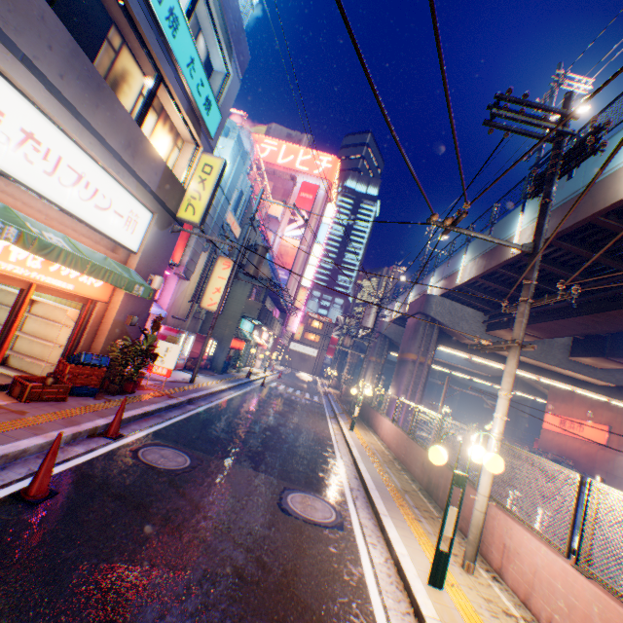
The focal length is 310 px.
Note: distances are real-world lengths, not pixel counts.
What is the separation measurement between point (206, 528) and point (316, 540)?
1.88 m

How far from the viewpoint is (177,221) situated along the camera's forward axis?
10.5m

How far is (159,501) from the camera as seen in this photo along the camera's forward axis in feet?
16.2

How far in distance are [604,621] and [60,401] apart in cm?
1004

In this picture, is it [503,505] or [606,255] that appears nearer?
[503,505]

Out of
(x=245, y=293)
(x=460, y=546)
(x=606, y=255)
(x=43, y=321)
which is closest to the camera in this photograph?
(x=460, y=546)

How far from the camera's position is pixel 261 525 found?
521 cm

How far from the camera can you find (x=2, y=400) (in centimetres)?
624

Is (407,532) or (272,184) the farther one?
(272,184)

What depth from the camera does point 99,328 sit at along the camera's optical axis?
8.86 meters

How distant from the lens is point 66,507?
417 cm

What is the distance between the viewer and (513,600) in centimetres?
496

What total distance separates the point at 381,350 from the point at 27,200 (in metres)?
32.1

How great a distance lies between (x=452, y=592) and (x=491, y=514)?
213 cm

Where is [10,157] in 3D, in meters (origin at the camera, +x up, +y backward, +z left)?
(2.60, -5.25, 5.08)

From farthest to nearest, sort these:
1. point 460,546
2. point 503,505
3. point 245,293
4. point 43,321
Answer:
1. point 245,293
2. point 43,321
3. point 460,546
4. point 503,505

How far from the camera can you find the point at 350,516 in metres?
6.59

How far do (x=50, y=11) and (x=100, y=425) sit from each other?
748cm

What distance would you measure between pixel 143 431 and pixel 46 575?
15.1 feet

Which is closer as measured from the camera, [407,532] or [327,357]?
[407,532]

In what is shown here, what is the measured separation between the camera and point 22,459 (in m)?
4.86

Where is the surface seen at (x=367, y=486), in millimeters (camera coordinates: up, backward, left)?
(-4566, -8141, -1463)

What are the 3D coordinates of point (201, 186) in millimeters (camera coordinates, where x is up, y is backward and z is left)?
(4248, -10578, 3752)
